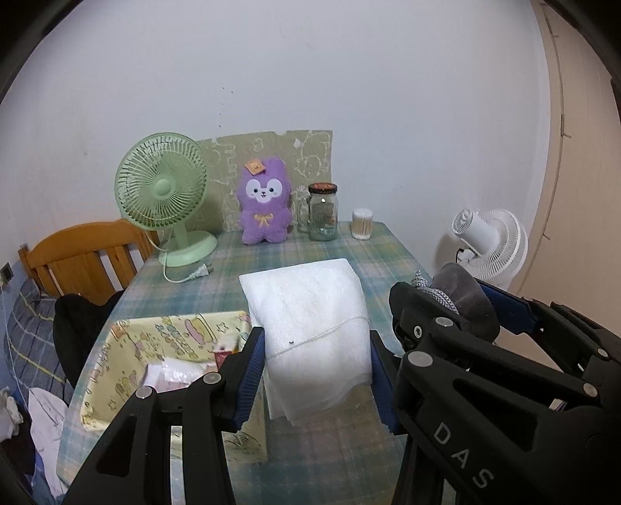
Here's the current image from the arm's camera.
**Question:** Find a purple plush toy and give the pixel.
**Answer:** x=264, y=202

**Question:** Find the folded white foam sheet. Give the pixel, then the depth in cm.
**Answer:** x=310, y=322, 11.7 centimeters

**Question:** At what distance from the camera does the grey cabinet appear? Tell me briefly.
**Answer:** This image doesn't seem to have a grey cabinet in it.

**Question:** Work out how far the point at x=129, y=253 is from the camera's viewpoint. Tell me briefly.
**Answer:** I'd say 65.0 centimeters.

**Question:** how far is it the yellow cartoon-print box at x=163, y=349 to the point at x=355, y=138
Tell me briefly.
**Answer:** Roughly 66.8 centimeters.

